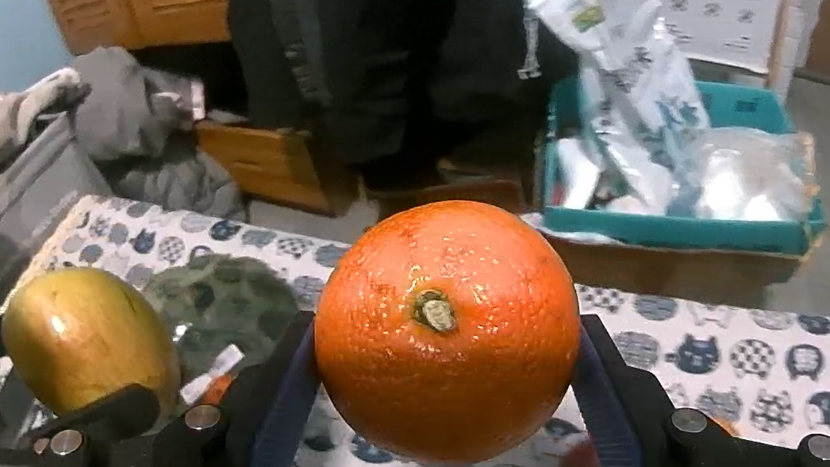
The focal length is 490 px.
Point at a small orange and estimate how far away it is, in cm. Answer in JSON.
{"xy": [450, 315], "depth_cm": 8.9}
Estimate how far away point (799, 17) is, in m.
0.81
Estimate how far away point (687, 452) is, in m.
0.06
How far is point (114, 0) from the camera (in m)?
0.80
